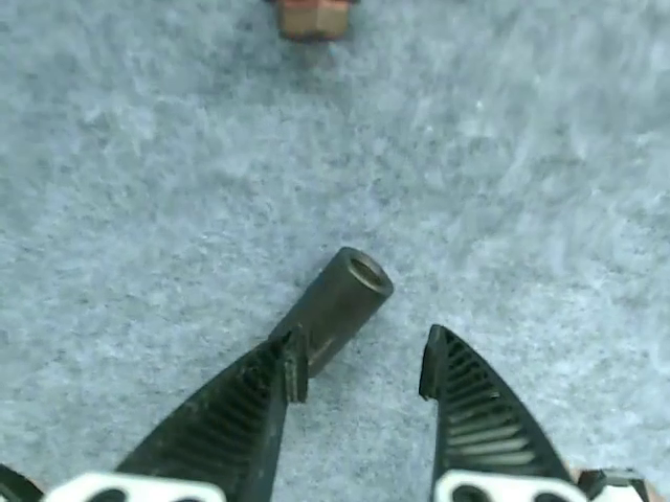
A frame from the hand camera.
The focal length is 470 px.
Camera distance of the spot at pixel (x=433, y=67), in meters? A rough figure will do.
0.11 meters
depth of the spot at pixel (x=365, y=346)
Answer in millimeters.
141 millimeters
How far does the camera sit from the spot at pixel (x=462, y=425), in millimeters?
88 millimeters
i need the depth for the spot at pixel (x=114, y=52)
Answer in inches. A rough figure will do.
4 inches
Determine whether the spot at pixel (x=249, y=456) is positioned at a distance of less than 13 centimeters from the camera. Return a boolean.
True
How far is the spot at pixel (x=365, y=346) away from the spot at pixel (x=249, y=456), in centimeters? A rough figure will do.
6 centimeters
